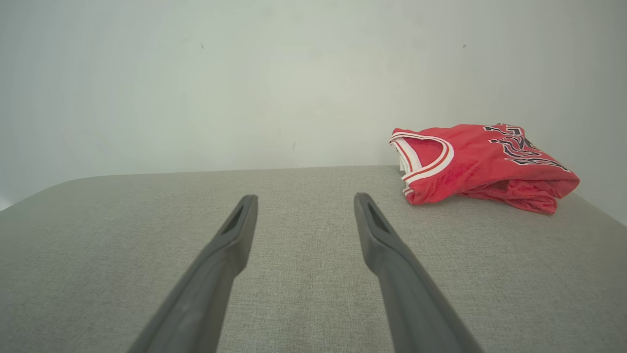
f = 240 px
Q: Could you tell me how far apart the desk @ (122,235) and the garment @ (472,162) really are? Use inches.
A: About 18.5 inches apart.
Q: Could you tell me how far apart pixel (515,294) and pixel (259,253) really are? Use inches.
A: About 9.6 inches apart.
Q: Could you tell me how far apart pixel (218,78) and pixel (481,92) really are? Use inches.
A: About 24.6 inches apart.
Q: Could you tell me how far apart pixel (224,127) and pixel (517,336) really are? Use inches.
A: About 26.6 inches apart.
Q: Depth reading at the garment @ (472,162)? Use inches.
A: I'd estimate 12.5 inches.
